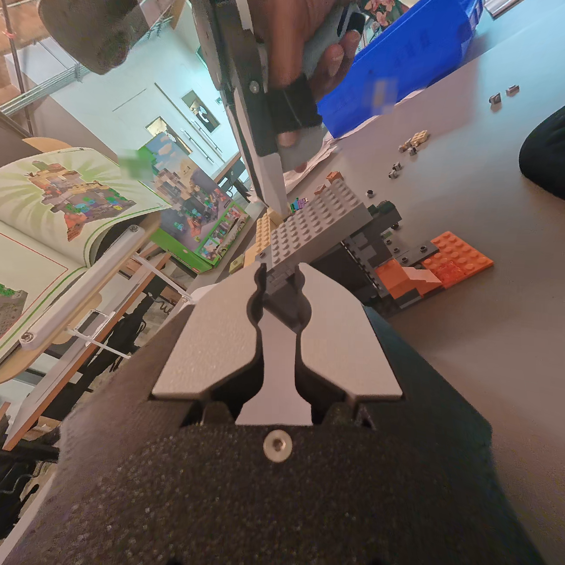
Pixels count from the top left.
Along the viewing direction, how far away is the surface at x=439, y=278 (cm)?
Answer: 17 cm
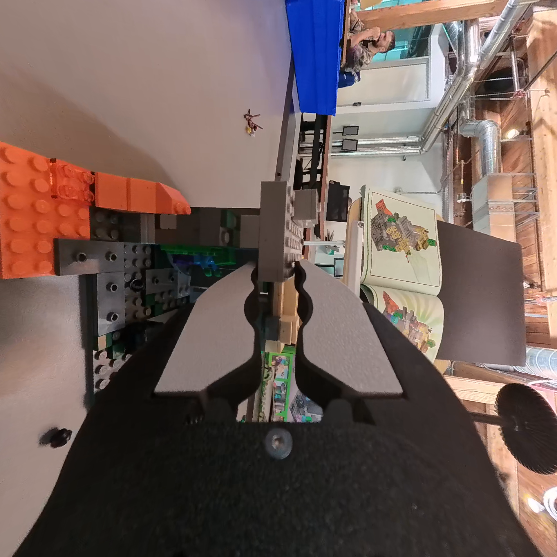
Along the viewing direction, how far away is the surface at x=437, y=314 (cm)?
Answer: 43 cm
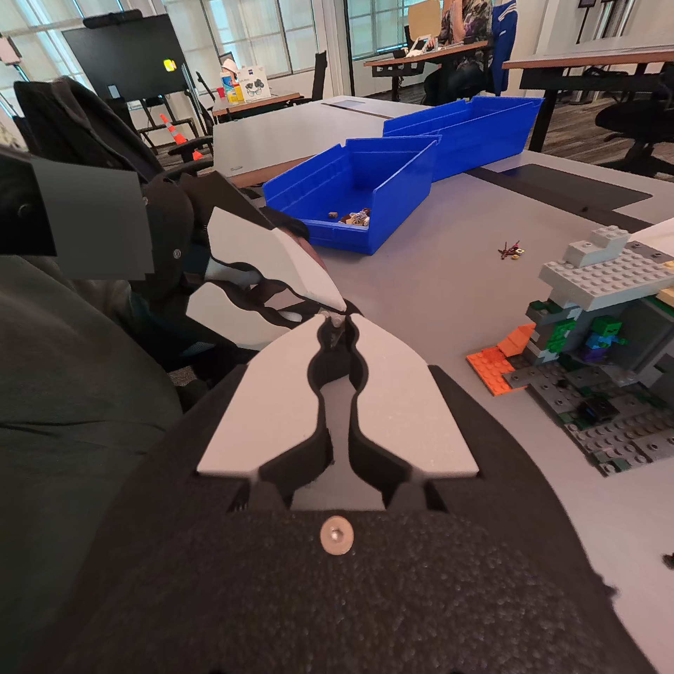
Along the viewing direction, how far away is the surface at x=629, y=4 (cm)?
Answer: 317 cm
